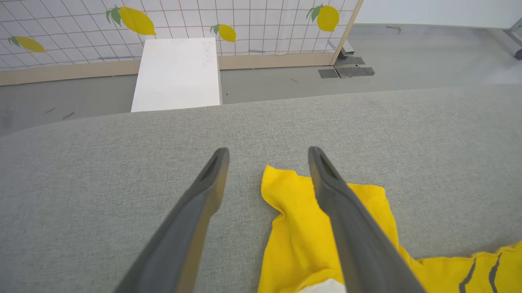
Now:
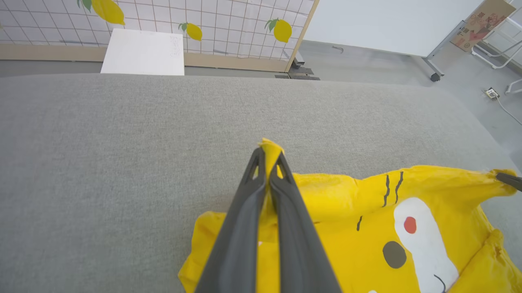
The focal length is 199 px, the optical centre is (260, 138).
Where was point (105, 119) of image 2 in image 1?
[122, 189]
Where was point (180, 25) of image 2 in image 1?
[212, 28]
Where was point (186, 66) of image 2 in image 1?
[221, 70]
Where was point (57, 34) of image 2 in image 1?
[94, 52]
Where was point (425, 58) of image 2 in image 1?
[508, 31]
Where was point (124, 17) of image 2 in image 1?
[155, 27]
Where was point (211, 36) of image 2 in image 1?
[245, 36]
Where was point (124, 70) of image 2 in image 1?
[158, 86]
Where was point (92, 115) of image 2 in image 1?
[108, 184]
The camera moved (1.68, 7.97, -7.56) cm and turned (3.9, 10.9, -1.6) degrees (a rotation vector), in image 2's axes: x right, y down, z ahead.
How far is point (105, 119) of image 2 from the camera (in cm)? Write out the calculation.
In image 1: (122, 189)
Lens distortion: small
With the camera's turn undone = (122, 189) rotated by (-3.9, -10.9, 1.6) degrees = (50, 209)
Shift in y = 209 − 119 = 90 px
Pixels from centre = 209 − 138 = 71 px
Depth = (focal length × move down − pixels from centre × move ahead) / shift = (199 × 7.97 − 71 × (-7.56)) / 90 = (1586.03 − (-536.76)) / 90 = 2122.79 / 90 = 23.6 cm
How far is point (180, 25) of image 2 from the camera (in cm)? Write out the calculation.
In image 1: (212, 28)
Lens distortion: small
With the camera's turn undone = (212, 28) rotated by (-3.9, -10.9, 1.6) degrees = (175, 37)
Shift in y = 37 − 25 = 12 px
Pixels from centre = 37 − 138 = -101 px
Depth = (focal length × move down − pixels from centre × move ahead) / shift = (199 × 7.97 − (-101) × (-7.56)) / 12 = (1586.03 − 763.56) / 12 = 822.47 / 12 = 68.5 cm
